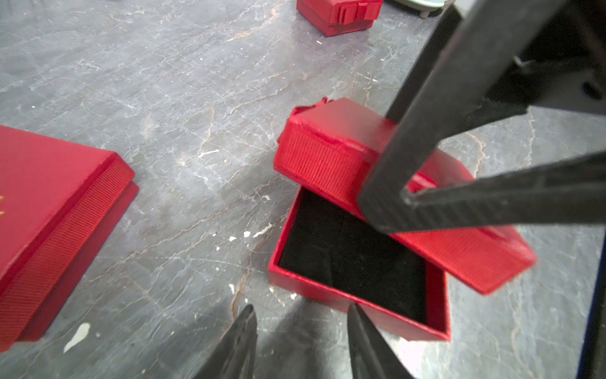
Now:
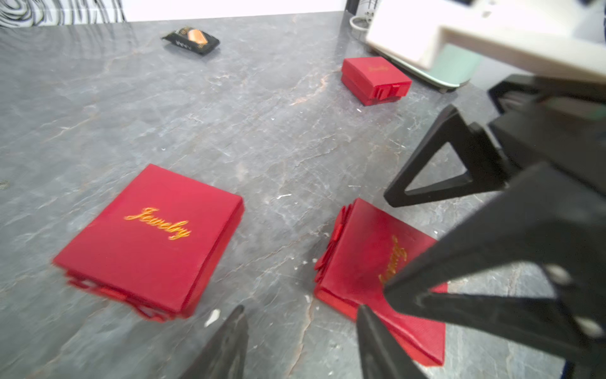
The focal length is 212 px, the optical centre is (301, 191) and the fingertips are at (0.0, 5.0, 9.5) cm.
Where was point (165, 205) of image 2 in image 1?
out of view
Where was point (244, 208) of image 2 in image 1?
[145, 174]
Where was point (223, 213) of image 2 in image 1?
[75, 177]
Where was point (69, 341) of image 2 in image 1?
out of view
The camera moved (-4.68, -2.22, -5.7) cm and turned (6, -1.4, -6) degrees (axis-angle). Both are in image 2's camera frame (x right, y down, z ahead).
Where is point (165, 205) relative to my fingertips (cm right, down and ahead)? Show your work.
Same point in image 1: out of view, so can't triangulate
Estimated depth ≈ 15.9 cm
Right of the camera = (x − centre x) × depth / focal length = (165 − 301) × 15.9 / 212 = -10.2 cm
Down from the camera = (y − centre y) × depth / focal length = (205 − 191) × 15.9 / 212 = 1.1 cm
From the fingertips = (right, down, depth) − fingertips = (-10.2, 1.1, 15.9) − (0.0, 5.0, 9.5) = (-10.2, -3.9, 6.4) cm
Between the fingers? no
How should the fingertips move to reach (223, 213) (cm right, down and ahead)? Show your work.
Same point in image 1: (75, 177)
Lens distortion: small
With the camera's turn undone = (75, 177) rotated by (-6, 1.4, 6) degrees = (89, 177)
Parallax in x = 89 − 223 = -134 px
Pixels from centre = 89 − 301 = -212 px
Depth = (focal length × move right − pixels from centre × move ahead) / parallax = (212 × (-4.68) − (-212) × (-5.7)) / (-134) = (-992.16 − 1208.4) / (-134) = -2200.56 / (-134) = 16.4 cm
Right of the camera = (x − centre x) × depth / focal length = (223 − 301) × 16.4 / 212 = -6.0 cm
Down from the camera = (y − centre y) × depth / focal length = (213 − 191) × 16.4 / 212 = 1.7 cm
From the fingertips = (right, down, depth) − fingertips = (-6.0, 1.7, 16.4) − (0.0, 5.0, 9.5) = (-6.0, -3.3, 6.9) cm
Between the fingers? no
